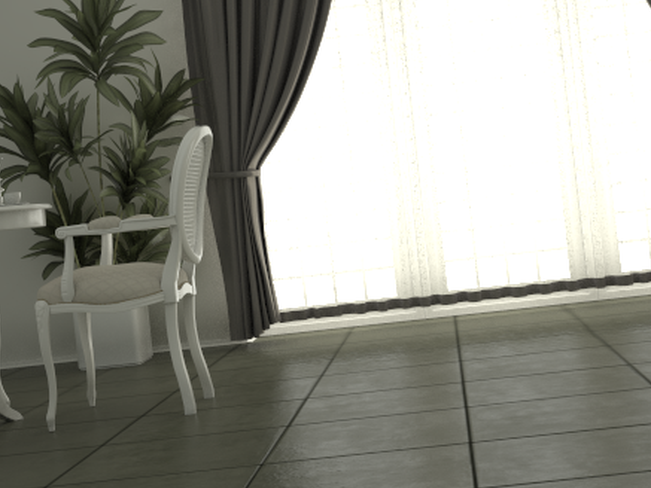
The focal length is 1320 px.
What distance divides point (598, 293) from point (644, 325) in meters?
1.47

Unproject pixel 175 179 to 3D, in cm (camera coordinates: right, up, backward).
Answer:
(-55, 24, -482)

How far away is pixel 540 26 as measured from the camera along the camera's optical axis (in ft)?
23.6

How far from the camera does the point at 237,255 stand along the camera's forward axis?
7.16m

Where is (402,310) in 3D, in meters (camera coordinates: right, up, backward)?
(0.45, -0.38, -7.58)

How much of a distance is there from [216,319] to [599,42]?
262 cm

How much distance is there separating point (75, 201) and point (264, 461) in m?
3.63

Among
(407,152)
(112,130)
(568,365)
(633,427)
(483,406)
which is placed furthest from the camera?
(407,152)

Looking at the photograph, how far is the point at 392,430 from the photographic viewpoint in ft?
13.2

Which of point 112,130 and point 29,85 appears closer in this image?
point 112,130

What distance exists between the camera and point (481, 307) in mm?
7528

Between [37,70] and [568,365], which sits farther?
[37,70]

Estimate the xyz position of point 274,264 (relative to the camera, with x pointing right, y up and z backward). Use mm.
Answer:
(-279, -110, -7346)

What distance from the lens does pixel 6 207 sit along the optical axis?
15.8 ft

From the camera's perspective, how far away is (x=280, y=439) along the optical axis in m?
4.09

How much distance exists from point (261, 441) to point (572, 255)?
135 inches

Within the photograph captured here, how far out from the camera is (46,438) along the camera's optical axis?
4.70 metres

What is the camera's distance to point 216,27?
7.12 meters

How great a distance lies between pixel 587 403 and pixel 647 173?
3344 millimetres

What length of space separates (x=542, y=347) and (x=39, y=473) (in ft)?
7.93

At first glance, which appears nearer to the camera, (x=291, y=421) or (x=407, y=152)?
(x=291, y=421)

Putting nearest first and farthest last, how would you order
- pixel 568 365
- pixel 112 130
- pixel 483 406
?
pixel 483 406 < pixel 568 365 < pixel 112 130

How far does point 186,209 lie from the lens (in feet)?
16.3
